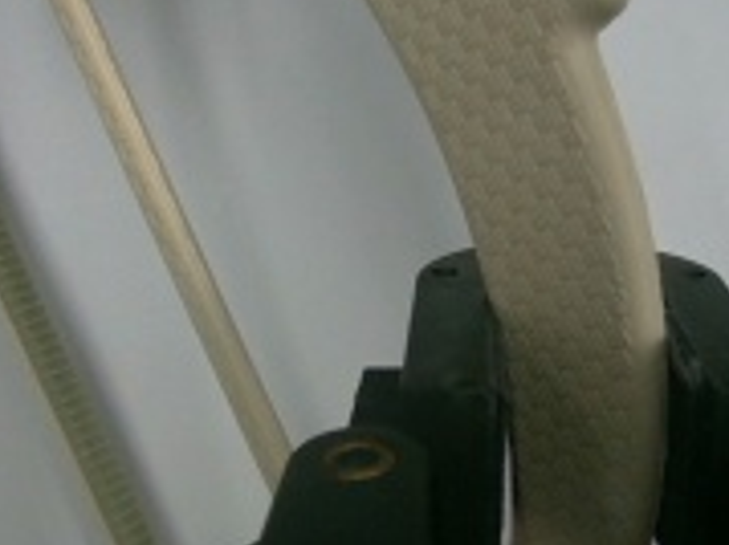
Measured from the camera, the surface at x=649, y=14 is 22.3 centimetres away.
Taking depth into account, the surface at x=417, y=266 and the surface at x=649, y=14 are 9.6 centimetres apart.
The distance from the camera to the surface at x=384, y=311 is 19.0 centimetres.
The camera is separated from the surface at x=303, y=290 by 18.7 centimetres.
